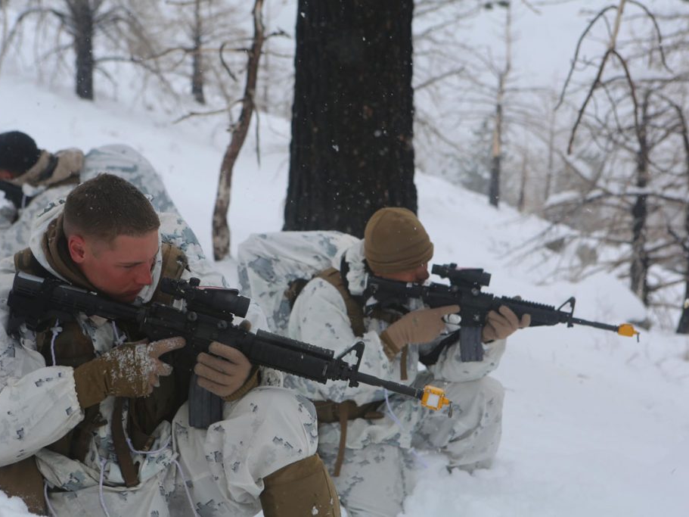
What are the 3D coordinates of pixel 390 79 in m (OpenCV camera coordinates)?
(0.27, -1.05, 3.72)

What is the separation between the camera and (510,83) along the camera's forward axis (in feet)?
73.3

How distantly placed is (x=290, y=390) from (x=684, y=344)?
598 centimetres

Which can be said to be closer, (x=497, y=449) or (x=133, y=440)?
(x=133, y=440)

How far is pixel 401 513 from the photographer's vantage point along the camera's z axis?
265 centimetres

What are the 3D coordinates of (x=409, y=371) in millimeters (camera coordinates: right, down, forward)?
(295, 510, 2856)

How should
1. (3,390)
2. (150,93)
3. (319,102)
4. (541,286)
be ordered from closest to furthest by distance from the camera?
(3,390)
(319,102)
(541,286)
(150,93)

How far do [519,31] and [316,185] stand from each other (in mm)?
20855

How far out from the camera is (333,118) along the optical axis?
3726 millimetres

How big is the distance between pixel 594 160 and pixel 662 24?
5141 millimetres

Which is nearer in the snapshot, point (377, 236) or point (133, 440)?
point (133, 440)

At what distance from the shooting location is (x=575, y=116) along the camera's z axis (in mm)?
16892

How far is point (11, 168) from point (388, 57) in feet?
7.77

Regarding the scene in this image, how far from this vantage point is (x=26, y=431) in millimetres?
1700

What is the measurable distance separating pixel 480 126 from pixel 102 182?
26290 mm

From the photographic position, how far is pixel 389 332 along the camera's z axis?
103 inches

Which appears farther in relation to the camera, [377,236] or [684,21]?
[684,21]

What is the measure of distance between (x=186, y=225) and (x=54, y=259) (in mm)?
588

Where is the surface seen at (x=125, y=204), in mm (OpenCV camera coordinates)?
(-657, -161, 1884)

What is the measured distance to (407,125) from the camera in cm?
382

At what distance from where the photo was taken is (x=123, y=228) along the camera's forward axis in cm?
188

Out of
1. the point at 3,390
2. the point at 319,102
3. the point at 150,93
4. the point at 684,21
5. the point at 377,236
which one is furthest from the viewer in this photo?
the point at 150,93

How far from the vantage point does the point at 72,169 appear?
12.7 ft
